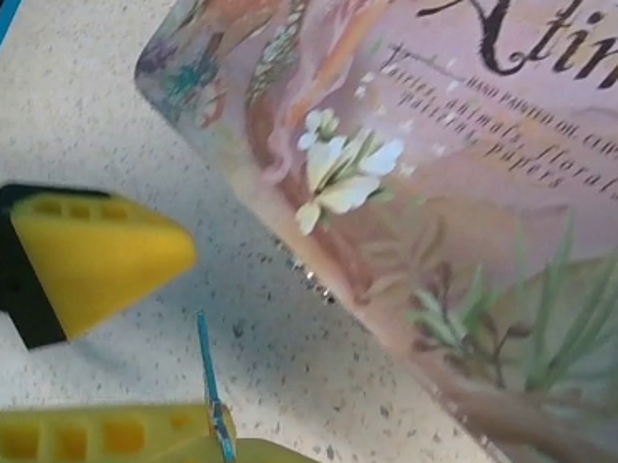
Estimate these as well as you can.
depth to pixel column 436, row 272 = 14.4 cm.
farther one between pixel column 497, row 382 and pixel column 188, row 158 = Pixel column 188, row 158.
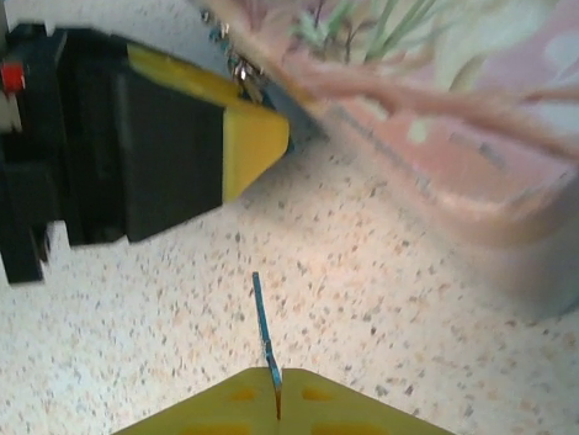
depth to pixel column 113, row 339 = 24.8 cm.
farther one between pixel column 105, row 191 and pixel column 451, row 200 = Pixel column 105, row 191.
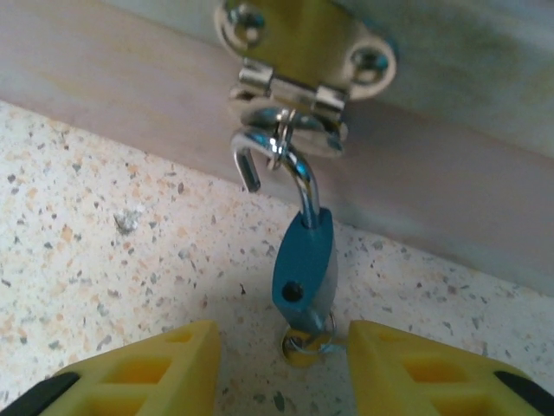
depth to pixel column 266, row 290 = 10.8 cm.
